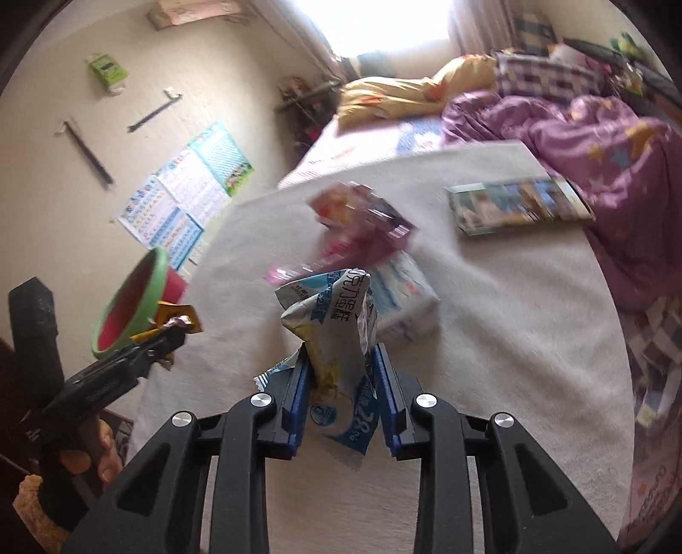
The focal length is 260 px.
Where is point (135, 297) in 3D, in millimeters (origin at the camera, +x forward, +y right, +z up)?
(451, -457, -23)

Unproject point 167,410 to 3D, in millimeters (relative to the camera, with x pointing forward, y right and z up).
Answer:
(244, -213, -151)

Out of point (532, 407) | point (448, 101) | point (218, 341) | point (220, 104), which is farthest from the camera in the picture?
point (220, 104)

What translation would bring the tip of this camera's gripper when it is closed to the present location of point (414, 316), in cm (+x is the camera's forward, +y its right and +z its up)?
(4.7, 4.9, 1.6)

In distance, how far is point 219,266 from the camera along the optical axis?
374 mm

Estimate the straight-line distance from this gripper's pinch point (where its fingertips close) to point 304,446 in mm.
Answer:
99

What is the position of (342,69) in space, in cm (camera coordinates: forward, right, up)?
(200.5, 1.4, 222.9)

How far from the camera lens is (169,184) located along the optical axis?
137.4 centimetres

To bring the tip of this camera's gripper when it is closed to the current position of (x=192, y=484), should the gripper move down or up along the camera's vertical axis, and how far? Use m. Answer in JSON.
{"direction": "down", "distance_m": 0.019}

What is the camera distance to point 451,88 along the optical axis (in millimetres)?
1087

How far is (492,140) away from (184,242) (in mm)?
1831

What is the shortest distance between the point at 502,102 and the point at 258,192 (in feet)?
6.547

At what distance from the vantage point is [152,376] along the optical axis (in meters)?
0.292

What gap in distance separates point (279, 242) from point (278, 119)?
2.657 m

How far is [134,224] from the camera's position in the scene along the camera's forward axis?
1.183 metres

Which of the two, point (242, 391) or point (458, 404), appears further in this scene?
point (242, 391)

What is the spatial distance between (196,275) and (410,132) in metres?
1.235

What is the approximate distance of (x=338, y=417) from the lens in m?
0.102

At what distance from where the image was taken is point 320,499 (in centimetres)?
14.0

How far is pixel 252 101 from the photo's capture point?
195.4 cm

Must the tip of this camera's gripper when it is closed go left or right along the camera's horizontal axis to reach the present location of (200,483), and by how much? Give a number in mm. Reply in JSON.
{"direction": "left", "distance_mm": 43}

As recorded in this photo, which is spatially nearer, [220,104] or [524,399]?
[524,399]

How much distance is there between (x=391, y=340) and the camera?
7.35 inches

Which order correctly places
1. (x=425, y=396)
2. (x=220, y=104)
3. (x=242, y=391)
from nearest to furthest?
(x=425, y=396), (x=242, y=391), (x=220, y=104)

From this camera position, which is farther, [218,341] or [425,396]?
[218,341]

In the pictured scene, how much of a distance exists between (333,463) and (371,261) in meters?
0.176

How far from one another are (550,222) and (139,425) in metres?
0.554
